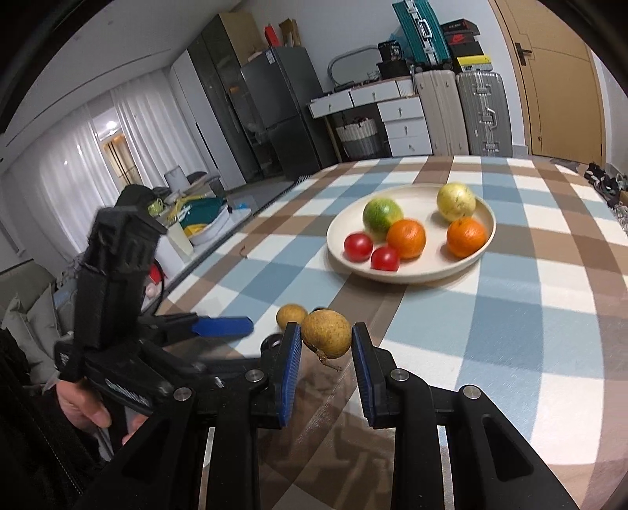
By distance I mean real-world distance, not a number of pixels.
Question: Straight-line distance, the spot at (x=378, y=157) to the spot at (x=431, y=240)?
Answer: 76.9 inches

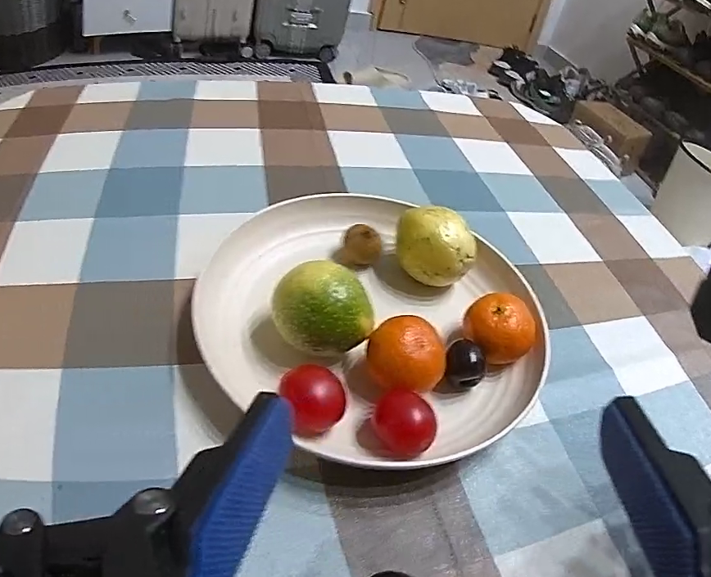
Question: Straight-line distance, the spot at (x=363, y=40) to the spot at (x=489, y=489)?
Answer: 87.0 inches

